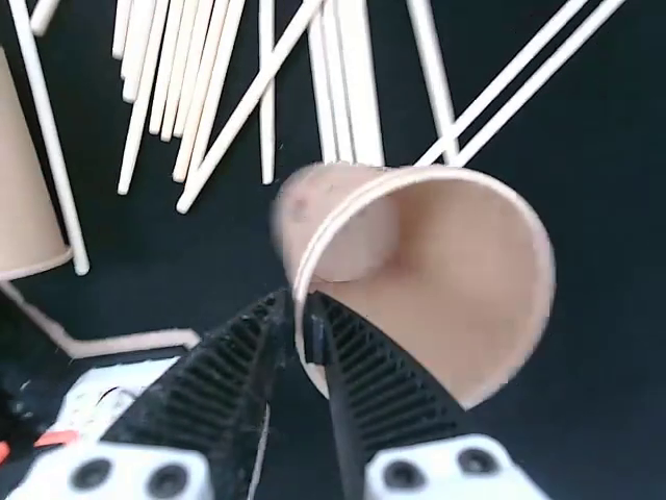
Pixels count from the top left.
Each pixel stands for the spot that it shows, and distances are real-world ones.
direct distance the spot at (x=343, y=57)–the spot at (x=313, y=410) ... 7.4 inches
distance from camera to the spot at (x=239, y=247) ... 9.3 inches
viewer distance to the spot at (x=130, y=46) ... 8.0 inches
